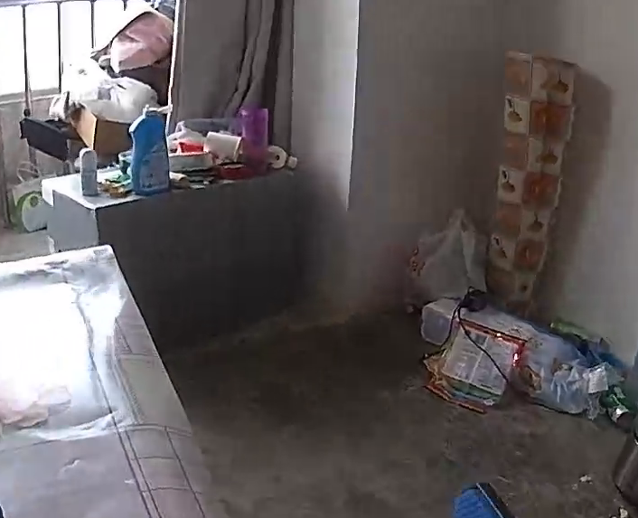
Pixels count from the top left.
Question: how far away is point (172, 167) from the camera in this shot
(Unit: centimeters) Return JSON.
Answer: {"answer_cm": 130.9}

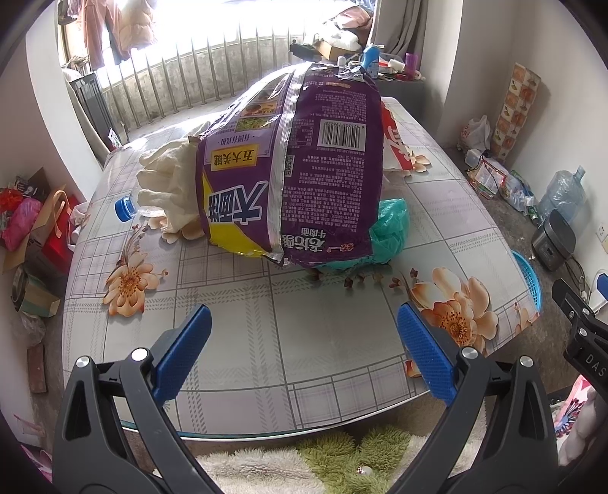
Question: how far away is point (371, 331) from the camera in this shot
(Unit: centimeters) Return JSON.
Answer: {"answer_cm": 18.1}

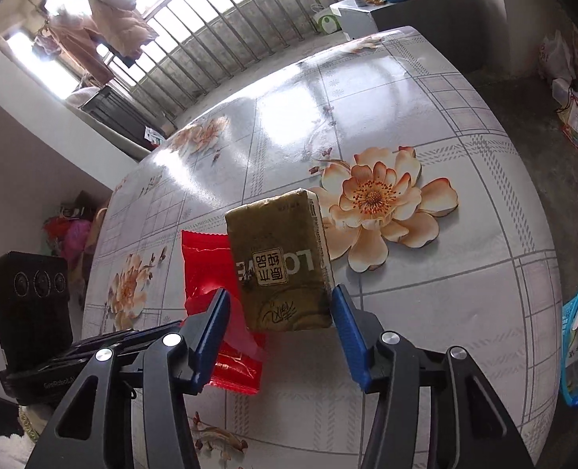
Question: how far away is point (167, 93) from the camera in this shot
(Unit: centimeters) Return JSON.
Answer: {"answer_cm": 185.4}

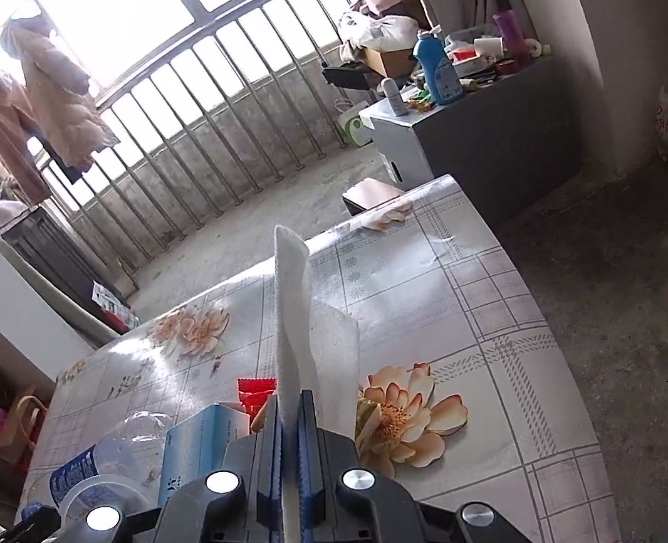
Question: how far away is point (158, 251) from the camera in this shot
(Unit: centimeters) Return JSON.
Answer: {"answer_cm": 245.4}

